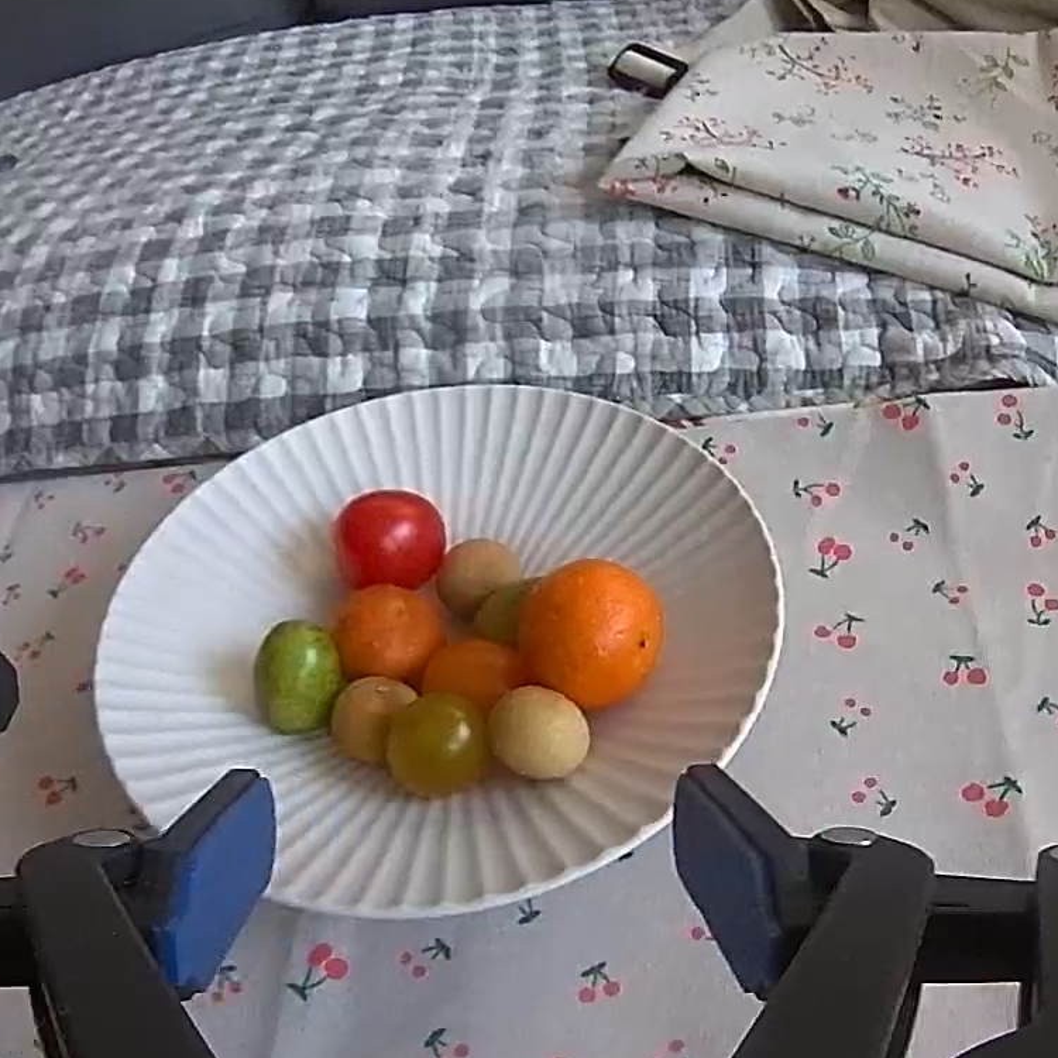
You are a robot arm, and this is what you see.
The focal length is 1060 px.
Is the green fruit seen at x=298, y=666 too wide for gripper fingers that max out at 6.4 centimeters?
No

width of the red tomato seen at x=391, y=532 less than 2 centimeters?
No

